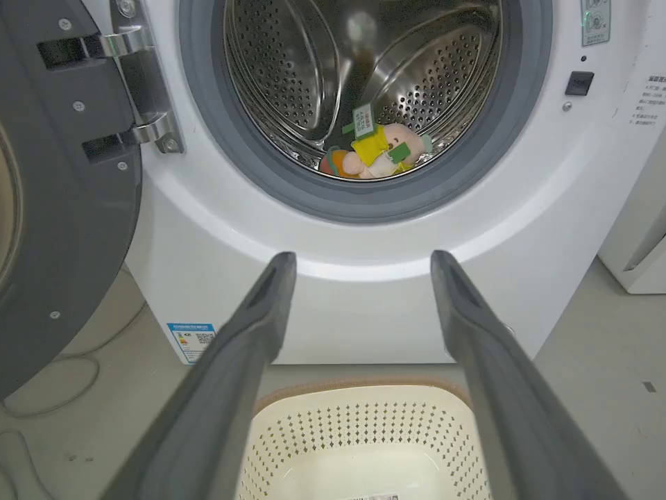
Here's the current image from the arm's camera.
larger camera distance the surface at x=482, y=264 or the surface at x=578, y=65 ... surface at x=482, y=264
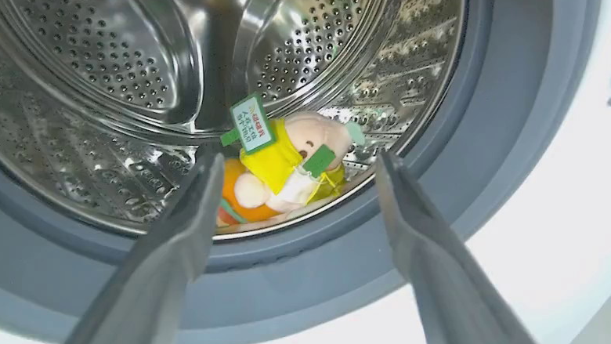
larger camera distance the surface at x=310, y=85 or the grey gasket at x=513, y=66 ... surface at x=310, y=85
